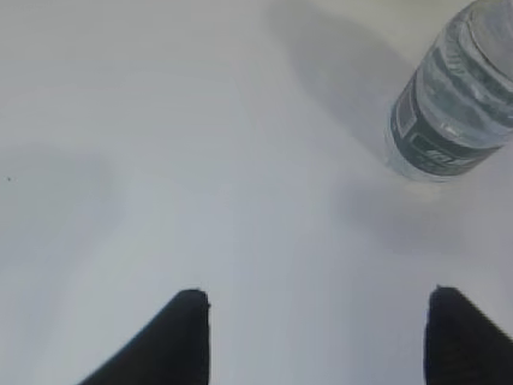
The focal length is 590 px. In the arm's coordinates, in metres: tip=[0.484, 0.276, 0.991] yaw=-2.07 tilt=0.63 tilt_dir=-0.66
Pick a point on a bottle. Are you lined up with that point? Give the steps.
Bottle: at (481, 73)
Where the gripper would land if lowered vertically: (266, 328)
Error right in the image ≈ 0.078 m
Error up in the image ≈ 0.102 m
Image right, in the arm's axes = (cos(yaw), sin(yaw)) = (cos(-2.07), sin(-2.07)) = (-0.479, -0.878)
Image up, in the arm's axes = (-sin(yaw), cos(yaw)) = (0.878, -0.479)
Move = error right × image right + error up × image up = 0.078 × (-0.479, -0.878) + 0.102 × (0.878, -0.479) = (0.052, -0.117) m
Target = tip + move = (0.484, 0.276) + (0.052, -0.117) = (0.536, 0.159) m
Length of the move = √(0.052² + (-0.117)²) = 0.128 m
Lined up (within 0.02 m)? 0.128 ≥ 0.02, so no
